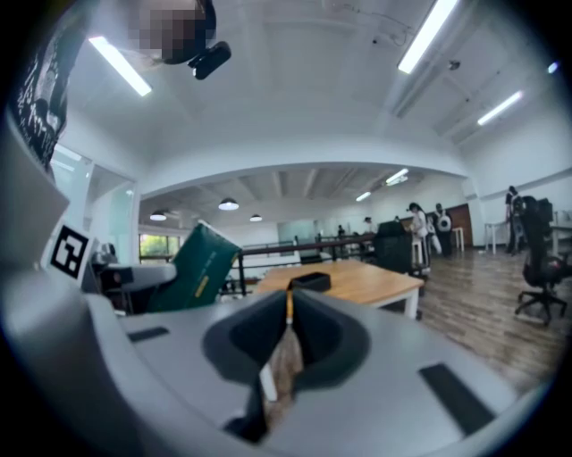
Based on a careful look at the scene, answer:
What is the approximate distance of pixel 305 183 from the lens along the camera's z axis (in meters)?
5.98

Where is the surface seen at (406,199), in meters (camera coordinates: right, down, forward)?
(4.672, -1.025, 4.424)

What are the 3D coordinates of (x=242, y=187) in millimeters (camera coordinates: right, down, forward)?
(-2100, -1621, 5607)

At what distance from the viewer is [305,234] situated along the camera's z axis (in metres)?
7.46

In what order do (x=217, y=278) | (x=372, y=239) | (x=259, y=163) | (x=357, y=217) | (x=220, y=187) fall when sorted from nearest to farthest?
(x=217, y=278) < (x=372, y=239) < (x=259, y=163) < (x=220, y=187) < (x=357, y=217)

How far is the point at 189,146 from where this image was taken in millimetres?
1869

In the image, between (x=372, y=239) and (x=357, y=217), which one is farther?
(x=357, y=217)

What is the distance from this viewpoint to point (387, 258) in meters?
1.45

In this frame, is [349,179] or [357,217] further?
[357,217]

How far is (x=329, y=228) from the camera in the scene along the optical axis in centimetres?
704.1

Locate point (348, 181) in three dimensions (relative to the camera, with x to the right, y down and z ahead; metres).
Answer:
(2.518, -1.896, 5.502)

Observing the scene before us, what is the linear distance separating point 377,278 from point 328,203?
682.8cm

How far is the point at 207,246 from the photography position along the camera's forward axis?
0.20 metres

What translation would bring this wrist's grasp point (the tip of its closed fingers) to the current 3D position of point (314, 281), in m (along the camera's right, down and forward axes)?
(0.134, 0.254, 0.583)

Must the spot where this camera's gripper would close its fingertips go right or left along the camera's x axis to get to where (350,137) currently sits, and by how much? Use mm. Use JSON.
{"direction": "right", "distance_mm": 1018}

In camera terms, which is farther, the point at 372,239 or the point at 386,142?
the point at 386,142

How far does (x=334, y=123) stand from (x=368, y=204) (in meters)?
5.70

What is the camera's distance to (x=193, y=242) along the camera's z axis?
182 mm

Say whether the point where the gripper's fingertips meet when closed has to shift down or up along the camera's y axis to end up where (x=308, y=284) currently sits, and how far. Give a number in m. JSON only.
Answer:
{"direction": "down", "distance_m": 0.259}

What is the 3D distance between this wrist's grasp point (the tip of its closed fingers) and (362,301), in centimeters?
64.0

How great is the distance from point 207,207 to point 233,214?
1458 millimetres

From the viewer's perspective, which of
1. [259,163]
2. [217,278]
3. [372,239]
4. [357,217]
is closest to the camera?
[217,278]

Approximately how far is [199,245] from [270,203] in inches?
283.67

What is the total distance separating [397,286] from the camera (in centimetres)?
58.3

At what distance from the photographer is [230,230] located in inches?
281.15

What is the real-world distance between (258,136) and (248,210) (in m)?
5.61

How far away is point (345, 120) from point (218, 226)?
745.8cm
